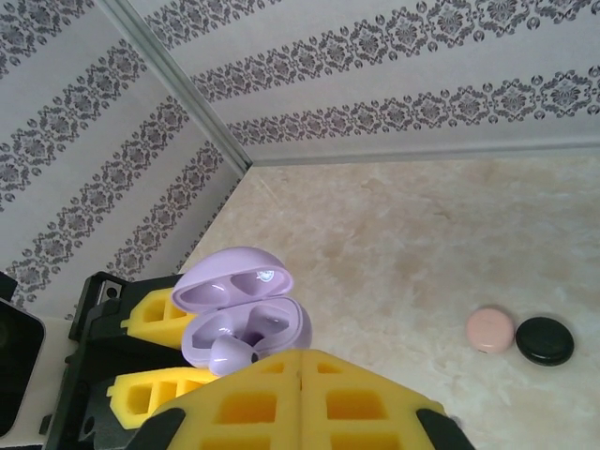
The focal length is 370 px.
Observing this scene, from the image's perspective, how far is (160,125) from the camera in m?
0.804

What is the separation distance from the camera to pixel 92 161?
70.5cm

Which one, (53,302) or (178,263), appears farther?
(178,263)

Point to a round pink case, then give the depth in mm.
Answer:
[490,329], 394 mm

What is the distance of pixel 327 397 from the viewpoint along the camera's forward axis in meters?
0.070

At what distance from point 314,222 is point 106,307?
1.710 ft

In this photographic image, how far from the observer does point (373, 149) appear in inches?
28.47

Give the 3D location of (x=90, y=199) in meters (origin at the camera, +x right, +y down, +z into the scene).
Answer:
(-0.406, -0.058, 0.708)

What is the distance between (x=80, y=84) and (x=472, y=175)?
2.319 feet

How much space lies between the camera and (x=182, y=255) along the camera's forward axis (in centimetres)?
87.3

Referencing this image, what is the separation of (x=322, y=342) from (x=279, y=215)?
0.302m

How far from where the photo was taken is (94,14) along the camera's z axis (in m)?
0.683

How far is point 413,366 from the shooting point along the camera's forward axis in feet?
1.406

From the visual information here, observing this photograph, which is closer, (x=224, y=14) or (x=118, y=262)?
(x=224, y=14)

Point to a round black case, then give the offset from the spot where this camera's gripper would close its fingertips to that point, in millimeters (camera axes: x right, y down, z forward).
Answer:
(545, 340), offset (243, 76, 269)

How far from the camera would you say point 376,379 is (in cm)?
7.4

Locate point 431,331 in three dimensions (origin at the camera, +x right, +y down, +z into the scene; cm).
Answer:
(15.9, 12.4, 44.4)

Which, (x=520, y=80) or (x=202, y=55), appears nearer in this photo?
(x=520, y=80)

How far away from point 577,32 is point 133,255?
32.06 inches
